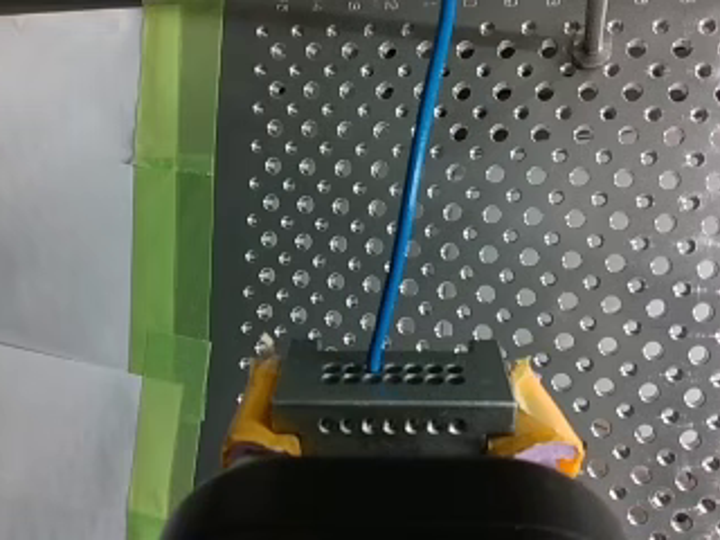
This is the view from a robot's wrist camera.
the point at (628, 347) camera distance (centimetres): 32
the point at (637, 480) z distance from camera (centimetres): 32
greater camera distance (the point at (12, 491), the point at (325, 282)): point at (12, 491)
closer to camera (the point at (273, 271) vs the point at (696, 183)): point at (696, 183)
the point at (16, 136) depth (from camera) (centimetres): 42
